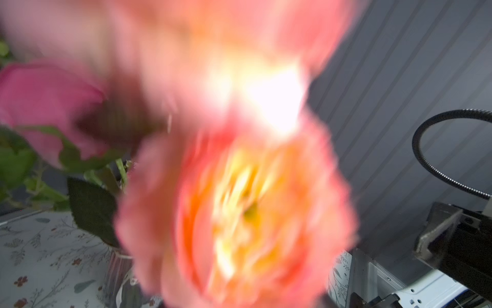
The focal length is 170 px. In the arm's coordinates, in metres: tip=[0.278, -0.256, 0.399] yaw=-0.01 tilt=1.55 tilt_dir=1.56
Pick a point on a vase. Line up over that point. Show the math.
Vase: at (123, 294)
Going straight down, the gripper lands: below the picture
Gap right in the picture: about -0.124 m
Gap up in the picture: about 0.100 m
Picture right, in the arm's axes = (cos(yaw), sin(yaw)) = (cos(-0.01), sin(-0.01)) = (1.000, -0.010)
Picture up, in the arm's axes = (-sin(yaw), cos(yaw)) = (0.010, 1.000)
Move = gap right * picture right + gap up * picture up = -0.124 * (1.000, -0.010) + 0.100 * (0.010, 1.000) = (-0.123, 0.101) m
New position = tip + move = (0.278, -0.256) + (-0.123, 0.101) = (0.155, -0.155) m
Length of the move = sqrt((-0.123)^2 + 0.101^2) = 0.159 m
Lined up before the move (within 0.02 m)? 0.159 >= 0.02, so no
